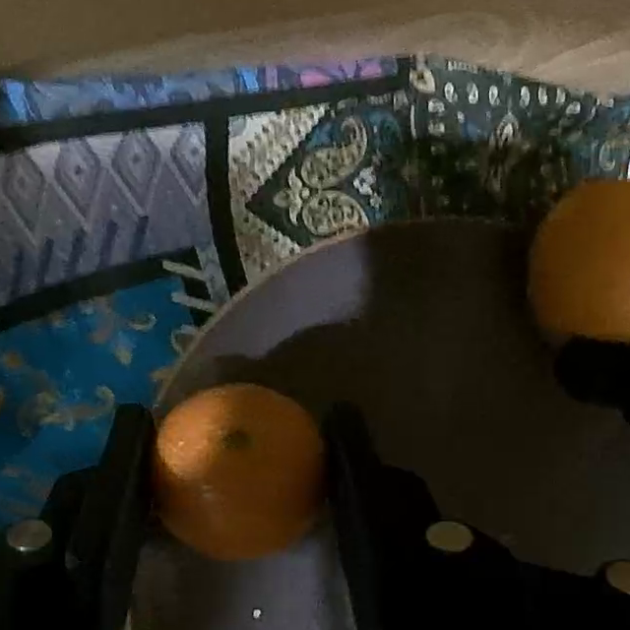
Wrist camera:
To drag the large orange seen at x=626, y=261 away from the small orange seen at x=238, y=457, should I pull it leftward in the picture? -> No
Suppose the small orange seen at x=238, y=457 gets packed so it sits right over the large orange seen at x=626, y=261. In the photo, does the small orange seen at x=238, y=457 move right or left? -> Right
